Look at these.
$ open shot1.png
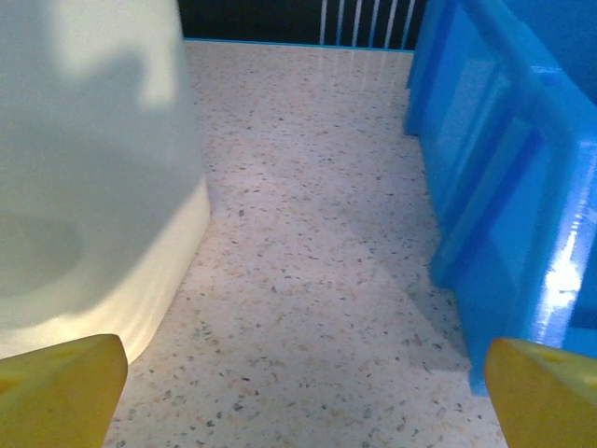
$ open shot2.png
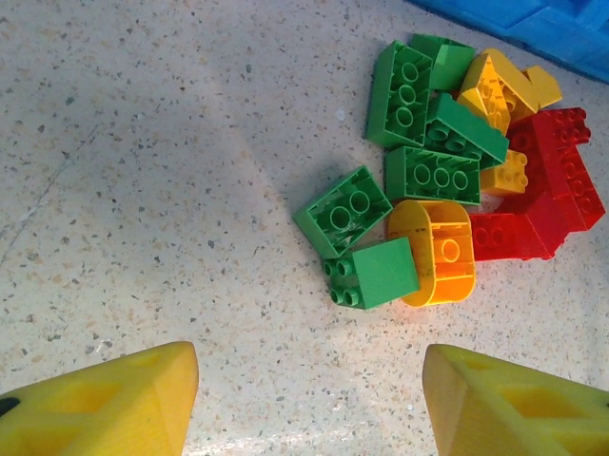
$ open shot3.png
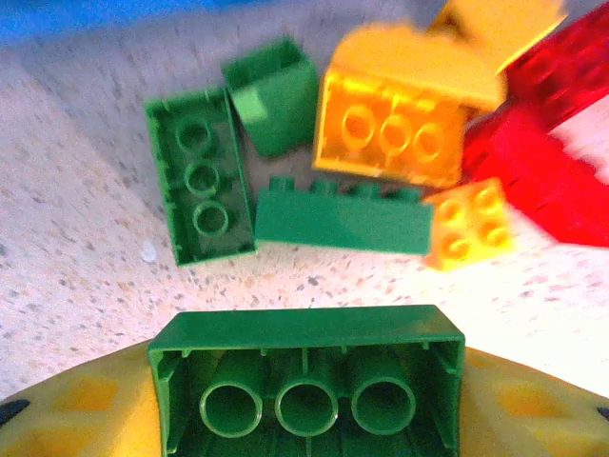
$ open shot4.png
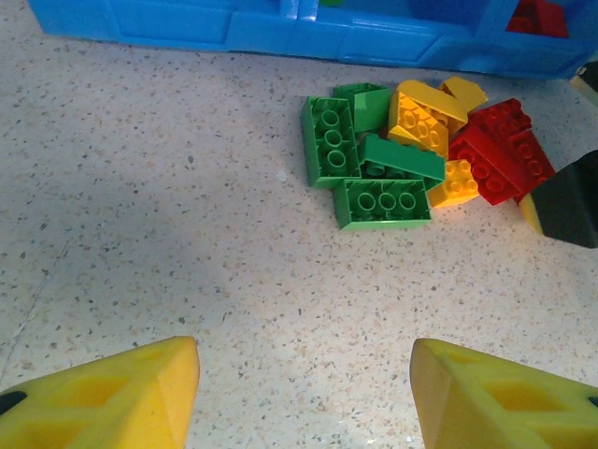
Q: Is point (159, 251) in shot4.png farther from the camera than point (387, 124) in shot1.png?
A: nope
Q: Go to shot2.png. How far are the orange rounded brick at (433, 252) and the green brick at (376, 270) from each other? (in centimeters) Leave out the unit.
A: 3.4
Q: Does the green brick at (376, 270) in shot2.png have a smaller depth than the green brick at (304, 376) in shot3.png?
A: nope
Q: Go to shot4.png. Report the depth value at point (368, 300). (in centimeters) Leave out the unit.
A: 25.1
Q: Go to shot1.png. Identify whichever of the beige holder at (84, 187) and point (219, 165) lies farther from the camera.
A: point (219, 165)
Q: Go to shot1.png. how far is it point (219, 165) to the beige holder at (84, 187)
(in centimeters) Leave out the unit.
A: 14.9
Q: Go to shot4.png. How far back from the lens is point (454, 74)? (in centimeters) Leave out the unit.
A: 33.8
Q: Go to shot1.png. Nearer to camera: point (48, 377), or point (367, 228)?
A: point (48, 377)
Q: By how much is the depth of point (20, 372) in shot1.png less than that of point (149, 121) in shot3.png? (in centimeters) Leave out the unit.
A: 6.6
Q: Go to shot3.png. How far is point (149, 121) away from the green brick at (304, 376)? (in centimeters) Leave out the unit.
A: 11.0
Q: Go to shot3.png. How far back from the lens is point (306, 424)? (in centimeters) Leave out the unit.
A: 7.8
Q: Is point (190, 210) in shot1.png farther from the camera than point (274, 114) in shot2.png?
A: nope
